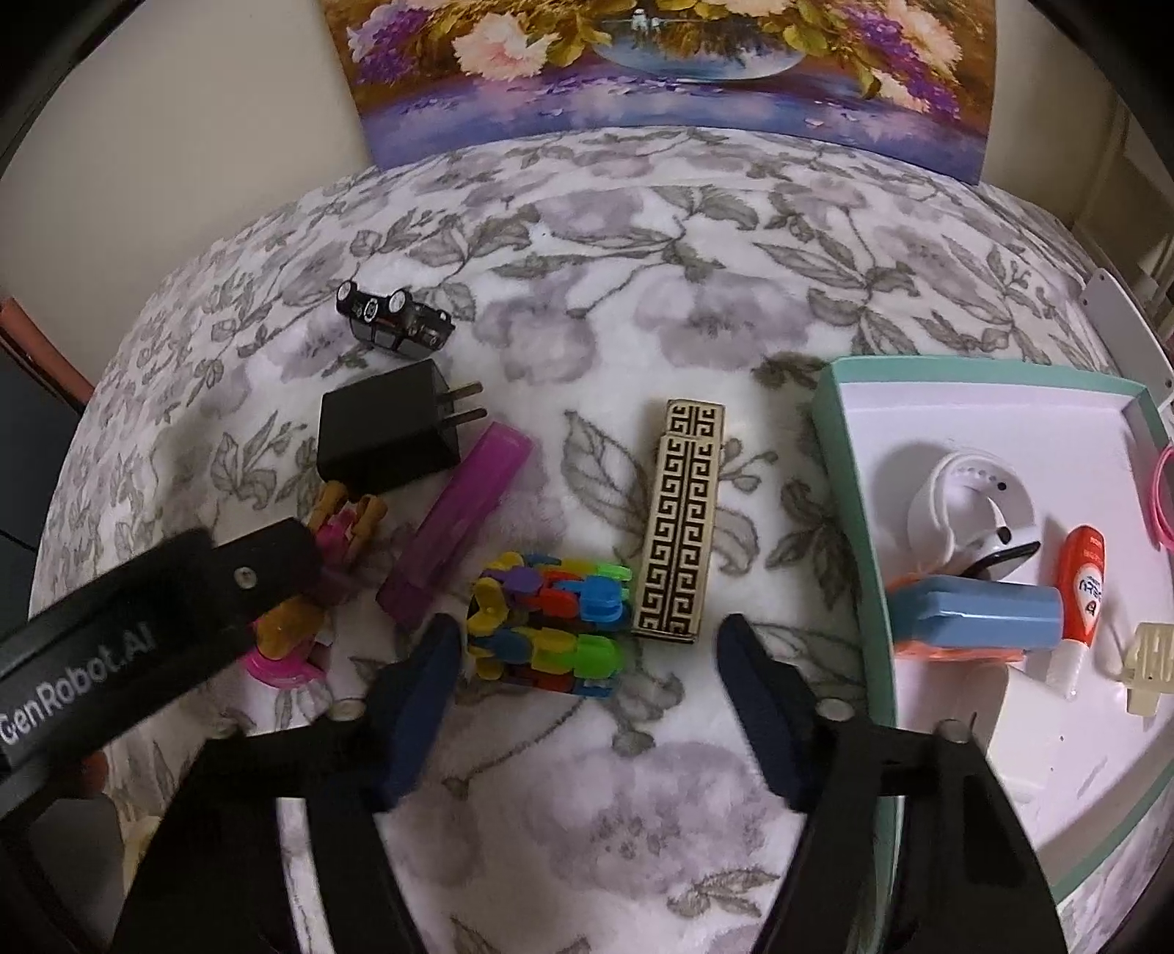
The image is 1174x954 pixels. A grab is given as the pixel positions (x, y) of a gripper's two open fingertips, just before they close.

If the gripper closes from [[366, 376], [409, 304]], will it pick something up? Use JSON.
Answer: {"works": true}

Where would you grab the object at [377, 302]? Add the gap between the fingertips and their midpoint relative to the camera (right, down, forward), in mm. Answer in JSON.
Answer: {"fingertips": [[334, 343], [461, 326]], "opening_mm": 79, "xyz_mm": [-95, -84, 196]}

